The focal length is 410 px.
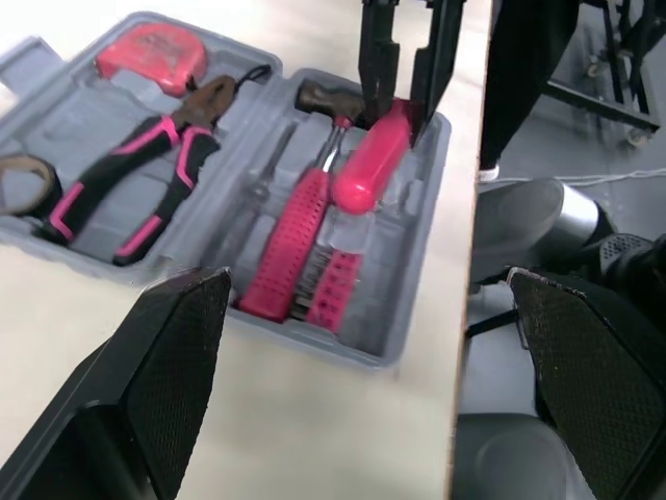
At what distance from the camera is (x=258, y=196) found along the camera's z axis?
238mm

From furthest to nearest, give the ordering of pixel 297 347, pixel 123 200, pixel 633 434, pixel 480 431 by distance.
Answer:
1. pixel 480 431
2. pixel 123 200
3. pixel 297 347
4. pixel 633 434

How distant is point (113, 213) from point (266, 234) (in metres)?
0.082

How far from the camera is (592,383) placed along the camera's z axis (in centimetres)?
7.1

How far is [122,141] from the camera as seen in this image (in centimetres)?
23.8

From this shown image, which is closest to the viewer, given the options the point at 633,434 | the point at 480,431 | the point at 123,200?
the point at 633,434

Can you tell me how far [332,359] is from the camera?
19.0cm

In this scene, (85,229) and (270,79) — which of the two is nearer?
(85,229)

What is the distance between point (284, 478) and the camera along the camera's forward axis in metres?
0.171

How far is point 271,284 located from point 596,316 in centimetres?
15.5

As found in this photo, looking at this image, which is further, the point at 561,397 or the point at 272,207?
the point at 272,207

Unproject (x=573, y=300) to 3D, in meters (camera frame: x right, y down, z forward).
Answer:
(0.046, 0.010, 0.078)

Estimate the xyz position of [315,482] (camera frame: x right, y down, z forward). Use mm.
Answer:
(-8, 100, 172)

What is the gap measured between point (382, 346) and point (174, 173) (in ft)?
0.489

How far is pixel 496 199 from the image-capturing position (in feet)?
1.349

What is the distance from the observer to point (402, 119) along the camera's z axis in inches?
8.46

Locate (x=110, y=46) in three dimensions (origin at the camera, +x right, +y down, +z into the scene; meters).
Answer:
(-0.152, -0.136, 0.272)

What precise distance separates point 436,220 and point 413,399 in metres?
0.114

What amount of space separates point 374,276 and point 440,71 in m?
0.109

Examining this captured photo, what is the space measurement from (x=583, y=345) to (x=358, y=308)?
0.145 m

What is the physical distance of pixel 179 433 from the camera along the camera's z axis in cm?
7.0

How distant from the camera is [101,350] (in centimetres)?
6.3

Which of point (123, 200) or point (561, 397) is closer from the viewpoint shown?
point (561, 397)
